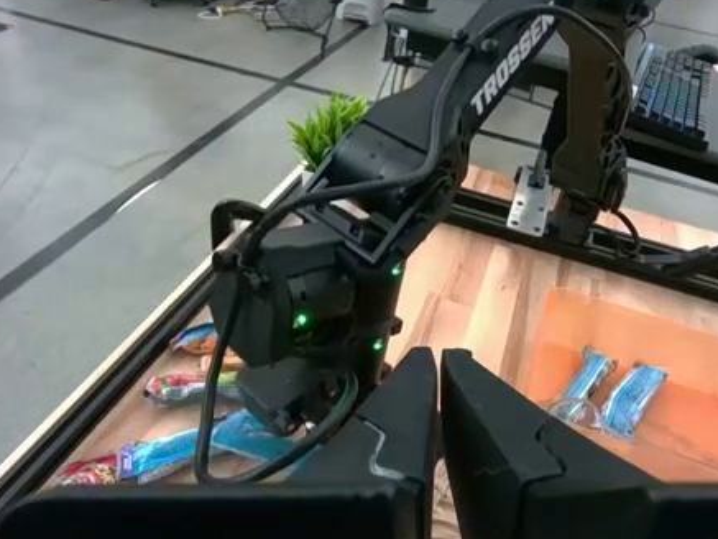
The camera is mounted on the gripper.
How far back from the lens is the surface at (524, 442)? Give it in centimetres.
6.5 cm
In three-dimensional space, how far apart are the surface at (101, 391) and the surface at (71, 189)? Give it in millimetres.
1922 mm
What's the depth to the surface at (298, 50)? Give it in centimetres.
341.5 cm
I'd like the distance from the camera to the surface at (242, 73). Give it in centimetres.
309.5 cm
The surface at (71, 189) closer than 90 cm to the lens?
No
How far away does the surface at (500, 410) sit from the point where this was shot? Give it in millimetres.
75 mm
